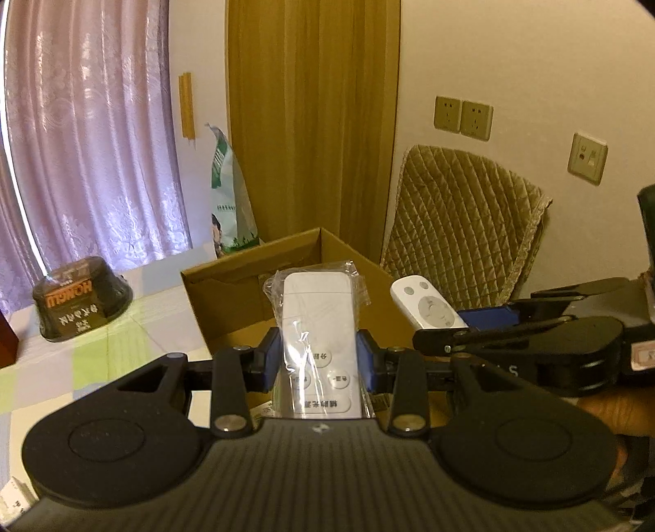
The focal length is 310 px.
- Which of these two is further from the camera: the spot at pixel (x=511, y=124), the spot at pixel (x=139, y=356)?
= spot at pixel (x=511, y=124)
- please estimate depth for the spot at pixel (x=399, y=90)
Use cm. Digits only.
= 77.5
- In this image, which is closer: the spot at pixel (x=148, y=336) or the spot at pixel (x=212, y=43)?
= spot at pixel (x=148, y=336)
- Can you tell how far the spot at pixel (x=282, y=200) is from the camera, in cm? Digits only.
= 73.2
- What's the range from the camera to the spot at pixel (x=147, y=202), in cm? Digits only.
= 125.3
